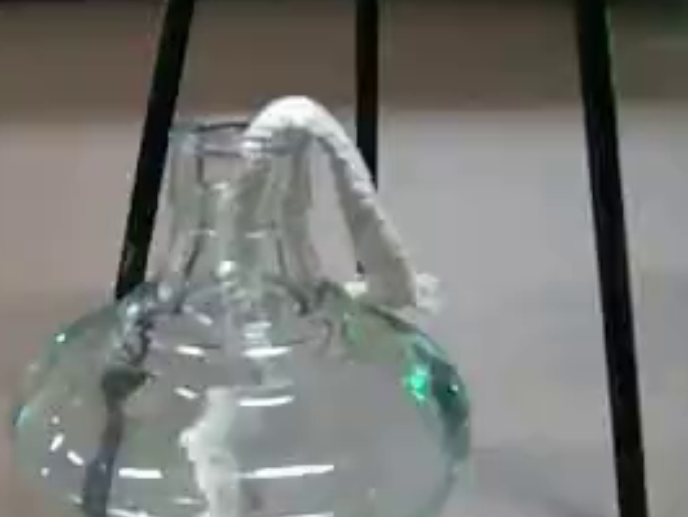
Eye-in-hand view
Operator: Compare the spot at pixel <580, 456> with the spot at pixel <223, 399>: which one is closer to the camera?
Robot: The spot at pixel <223, 399>.
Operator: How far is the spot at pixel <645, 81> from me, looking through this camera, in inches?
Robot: 29.6 inches.
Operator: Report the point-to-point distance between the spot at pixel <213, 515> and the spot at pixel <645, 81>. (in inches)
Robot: 26.3 inches.
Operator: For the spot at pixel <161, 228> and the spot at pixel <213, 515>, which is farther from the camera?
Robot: The spot at pixel <161, 228>.
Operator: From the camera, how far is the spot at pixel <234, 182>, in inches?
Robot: 6.2 inches.
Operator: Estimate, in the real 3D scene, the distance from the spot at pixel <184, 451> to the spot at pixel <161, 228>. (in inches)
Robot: 2.3 inches.
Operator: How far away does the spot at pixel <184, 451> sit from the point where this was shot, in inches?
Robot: 5.9 inches.
